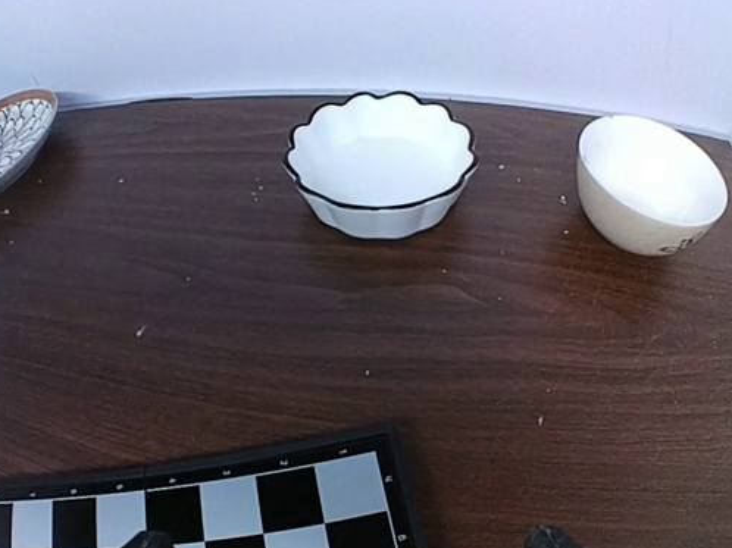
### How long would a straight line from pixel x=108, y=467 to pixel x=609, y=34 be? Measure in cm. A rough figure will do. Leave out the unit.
55

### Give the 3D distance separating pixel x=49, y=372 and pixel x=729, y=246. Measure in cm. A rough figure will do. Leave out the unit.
54

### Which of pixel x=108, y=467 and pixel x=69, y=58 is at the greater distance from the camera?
pixel x=69, y=58

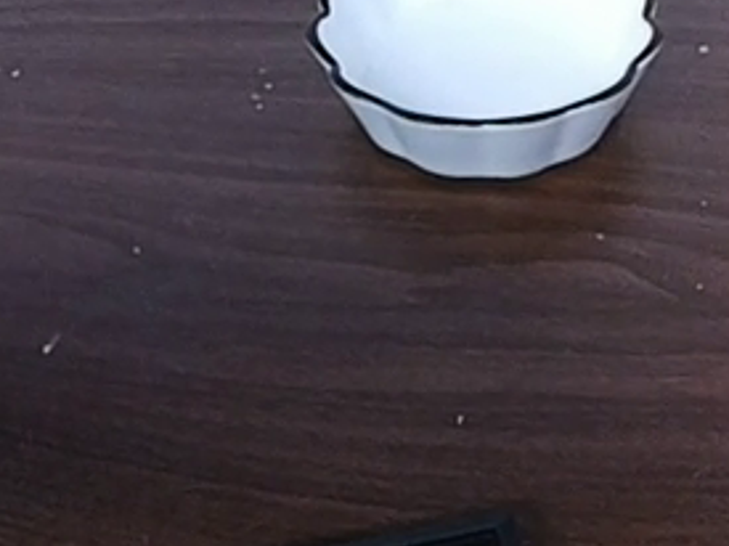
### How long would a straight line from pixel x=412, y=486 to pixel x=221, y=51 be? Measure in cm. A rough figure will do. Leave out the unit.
24

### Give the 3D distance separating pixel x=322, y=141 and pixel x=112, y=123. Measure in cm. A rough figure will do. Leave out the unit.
10

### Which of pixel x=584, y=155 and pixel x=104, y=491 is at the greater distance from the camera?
pixel x=584, y=155

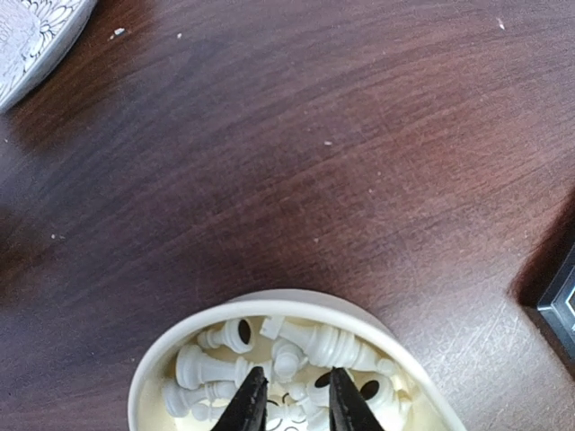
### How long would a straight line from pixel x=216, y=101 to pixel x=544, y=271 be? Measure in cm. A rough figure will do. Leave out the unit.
19

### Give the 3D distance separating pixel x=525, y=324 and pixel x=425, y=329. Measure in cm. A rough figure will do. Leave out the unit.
6

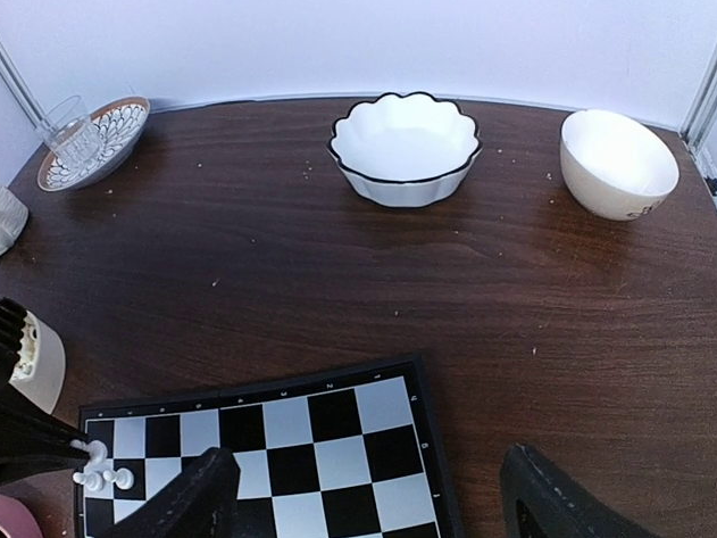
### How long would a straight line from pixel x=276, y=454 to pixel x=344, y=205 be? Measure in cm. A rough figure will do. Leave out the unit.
22

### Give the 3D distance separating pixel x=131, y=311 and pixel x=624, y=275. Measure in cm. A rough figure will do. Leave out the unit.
44

